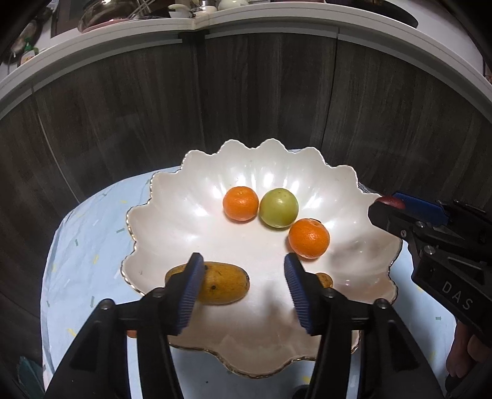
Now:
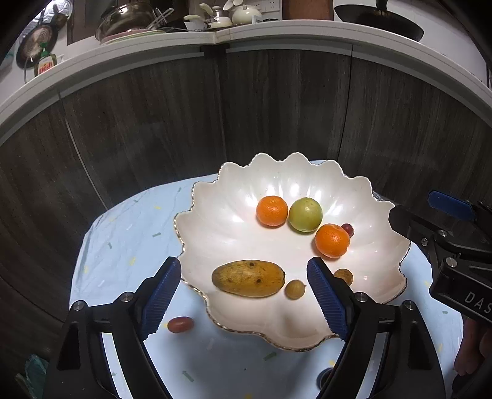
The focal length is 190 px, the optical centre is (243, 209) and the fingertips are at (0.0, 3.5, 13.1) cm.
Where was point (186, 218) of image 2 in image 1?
[141, 212]
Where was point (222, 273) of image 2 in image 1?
[172, 276]
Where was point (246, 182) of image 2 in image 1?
[214, 172]
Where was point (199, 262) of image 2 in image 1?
[151, 262]
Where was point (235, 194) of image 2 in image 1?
[201, 185]
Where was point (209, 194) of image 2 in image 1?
[170, 185]
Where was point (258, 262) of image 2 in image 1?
[213, 265]
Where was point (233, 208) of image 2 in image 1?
[198, 201]
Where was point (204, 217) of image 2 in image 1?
[163, 211]
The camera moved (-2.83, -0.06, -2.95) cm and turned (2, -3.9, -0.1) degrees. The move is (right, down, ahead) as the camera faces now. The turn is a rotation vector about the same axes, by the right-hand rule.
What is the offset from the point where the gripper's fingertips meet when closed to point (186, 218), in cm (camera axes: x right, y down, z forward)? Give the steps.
Same point in image 1: (141, 212)
Lens distortion: too large to triangulate
Depth ≈ 21.7 cm
Right of the camera ≈ -6.7 cm
Down from the camera ≈ 1.1 cm
From the fingertips = (right, down, depth) - fingertips = (-6.7, 1.1, 21.7) - (0.0, 3.5, 13.1) = (-6.7, -2.4, 8.6) cm
Is that point where the fingertips would close? no
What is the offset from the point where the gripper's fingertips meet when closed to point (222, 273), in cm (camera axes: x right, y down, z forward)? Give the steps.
Same point in image 1: (172, 276)
Lens distortion: too large to triangulate
Depth ≈ 17.2 cm
Right of the camera ≈ -2.0 cm
Down from the camera ≈ 6.1 cm
From the fingertips = (right, down, depth) - fingertips = (-2.0, 6.1, 17.2) - (0.0, 3.5, 13.1) = (-2.0, 2.6, 4.1) cm
Is that point where the fingertips would close? no
